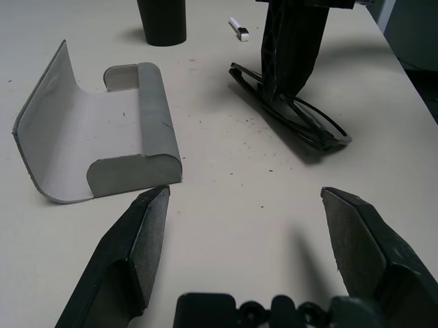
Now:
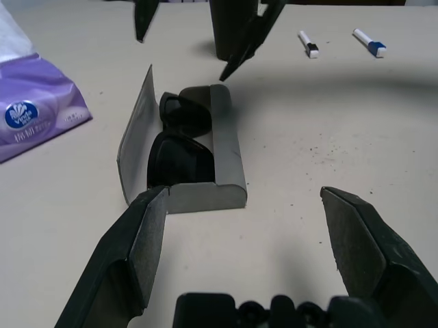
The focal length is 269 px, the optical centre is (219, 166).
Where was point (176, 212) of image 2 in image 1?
[104, 195]
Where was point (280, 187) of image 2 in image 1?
[218, 158]
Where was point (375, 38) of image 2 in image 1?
hidden
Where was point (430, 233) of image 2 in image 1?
[362, 184]
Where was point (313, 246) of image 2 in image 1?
[255, 210]
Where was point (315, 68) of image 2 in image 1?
[247, 50]
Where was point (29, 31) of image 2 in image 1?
out of view
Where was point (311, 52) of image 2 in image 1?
[242, 35]
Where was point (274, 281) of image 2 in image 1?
[217, 251]
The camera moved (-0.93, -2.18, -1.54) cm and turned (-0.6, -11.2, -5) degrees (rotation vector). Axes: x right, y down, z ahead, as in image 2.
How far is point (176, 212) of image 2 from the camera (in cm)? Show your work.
Match in image 1: (104, 195)
Lens distortion: small
With the camera's turn undone = (104, 195) rotated by (0.6, 11.2, 5) degrees = (160, 183)
Parallax in y = 183 - 212 = -29 px
Pixels from centre = 183 - 166 = 17 px
Depth = (focal length * move down - pixels from centre * move ahead) / parallax = (269 * (-2.18) - 17 * (-1.54)) / (-29) = (-586.42 - (-26.18)) / (-29) = -560.24 / (-29) = 19.3 cm
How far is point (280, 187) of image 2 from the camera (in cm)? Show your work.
Match in image 1: (218, 158)
Lens distortion: small
With the camera's turn undone = (218, 158) rotated by (0.6, 11.2, 5) degrees = (272, 157)
Parallax in y = 157 - 187 = -30 px
Pixels from centre = 157 - 166 = -9 px
Depth = (focal length * move down - pixels from centre * move ahead) / parallax = (269 * (-2.18) - (-9) * (-1.54)) / (-30) = (-586.42 - 13.86) / (-30) = -600.28 / (-30) = 20.0 cm
